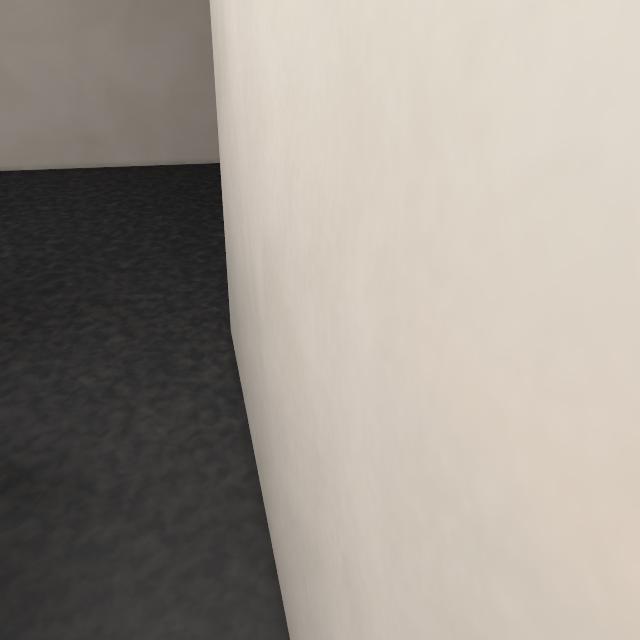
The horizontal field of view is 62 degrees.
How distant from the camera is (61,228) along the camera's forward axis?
8.624ft

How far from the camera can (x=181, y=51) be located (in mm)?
3133

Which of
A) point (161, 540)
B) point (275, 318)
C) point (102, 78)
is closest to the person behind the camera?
point (275, 318)

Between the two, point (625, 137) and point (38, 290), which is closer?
point (625, 137)

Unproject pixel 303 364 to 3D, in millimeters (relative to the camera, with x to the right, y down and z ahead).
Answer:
(-19, 52, 622)

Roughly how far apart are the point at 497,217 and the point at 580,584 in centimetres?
13.2

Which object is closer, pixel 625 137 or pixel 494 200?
pixel 625 137

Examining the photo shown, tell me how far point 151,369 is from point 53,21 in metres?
2.311

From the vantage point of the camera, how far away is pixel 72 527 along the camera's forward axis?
1.270 metres

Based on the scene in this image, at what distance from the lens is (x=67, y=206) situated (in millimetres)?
2857

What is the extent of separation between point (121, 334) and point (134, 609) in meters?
1.030

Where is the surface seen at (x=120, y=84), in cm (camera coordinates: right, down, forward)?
(-118.5, -139.8, 315.0)

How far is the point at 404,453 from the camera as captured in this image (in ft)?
1.072

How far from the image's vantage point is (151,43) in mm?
3073

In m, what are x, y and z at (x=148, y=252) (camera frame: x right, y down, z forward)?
(-0.794, -0.312, 2.455)

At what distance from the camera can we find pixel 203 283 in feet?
7.359

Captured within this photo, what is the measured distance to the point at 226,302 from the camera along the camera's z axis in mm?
2127

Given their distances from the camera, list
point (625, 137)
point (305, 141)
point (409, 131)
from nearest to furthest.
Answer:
point (625, 137) → point (409, 131) → point (305, 141)

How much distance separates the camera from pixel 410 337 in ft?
0.979

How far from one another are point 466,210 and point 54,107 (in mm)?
3546

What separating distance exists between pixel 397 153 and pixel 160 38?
3322 mm

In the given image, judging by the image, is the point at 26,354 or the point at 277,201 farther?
the point at 26,354

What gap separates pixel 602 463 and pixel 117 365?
1788mm
